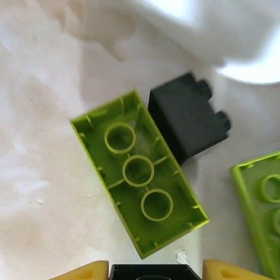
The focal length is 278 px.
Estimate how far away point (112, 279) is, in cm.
7.8
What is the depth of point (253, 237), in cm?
12.6
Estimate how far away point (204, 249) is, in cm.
13.2
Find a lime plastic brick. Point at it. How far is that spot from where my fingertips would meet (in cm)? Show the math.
Where the fingertips would meet: pixel (151, 276), depth ≈ 9.3 cm
Lime plastic brick: pixel (139, 172), depth ≈ 11.9 cm
Forward = object depth - fingertip depth = 11.9 - 9.3 = 2.6 cm
Right of the fingertips ≈ -0.5 cm
Down from the fingertips ≈ -3.5 cm
Straight-line distance = √(forward² + right² + down²) = √(2.6² + (-0.5)² + (-3.5)²) = 4.4 cm
